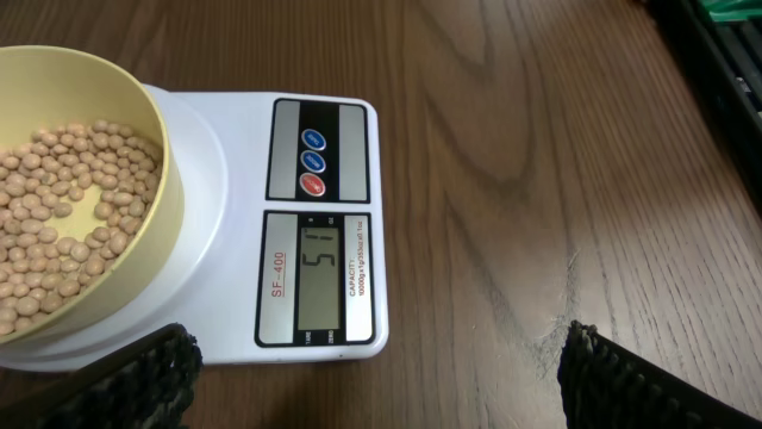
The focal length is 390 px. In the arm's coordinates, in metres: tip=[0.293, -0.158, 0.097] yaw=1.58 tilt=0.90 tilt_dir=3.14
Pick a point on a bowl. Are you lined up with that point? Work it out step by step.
Bowl: at (64, 87)
Where the gripper would land if it went straight down: (376, 374)
Gap right in the image ≈ -0.147 m
Gap up in the image ≈ 0.118 m
Image right, in the arm's axes = (cos(yaw), sin(yaw)) = (cos(1.58), sin(1.58)) = (-0.009, 1.000)
Image up, in the arm's axes = (-sin(yaw), cos(yaw)) = (-1.000, -0.009)
Move = gap right · image right + gap up · image up = -0.147 · (-0.009, 1.000) + 0.118 · (-1.000, -0.009) = (-0.117, -0.148) m
Target = tip + move = (0.293, -0.158) + (-0.117, -0.148) = (0.176, -0.306) m
Length of the move = √((-0.117)² + (-0.148)²) = 0.189 m
Lined up (within 0.02 m)? 0.189 ≥ 0.02, so no
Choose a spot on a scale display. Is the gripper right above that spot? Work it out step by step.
Scale display: at (316, 285)
Where the gripper would land if it went straight down: (376, 374)
Gap right in the image ≈ -0.031 m
Gap up in the image ≈ 0.040 m
Image right, in the arm's axes = (cos(yaw), sin(yaw)) = (cos(1.58), sin(1.58)) = (-0.009, 1.000)
Image up, in the arm's axes = (-sin(yaw), cos(yaw)) = (-1.000, -0.009)
Move = gap right · image right + gap up · image up = -0.031 · (-0.009, 1.000) + 0.040 · (-1.000, -0.009) = (-0.040, -0.031) m
Target = tip + move = (0.293, -0.158) + (-0.040, -0.031) = (0.253, -0.189) m
Length of the move = √((-0.040)² + (-0.031)²) = 0.051 m
Lined up (within 0.02 m)? 0.051 ≥ 0.02, so no
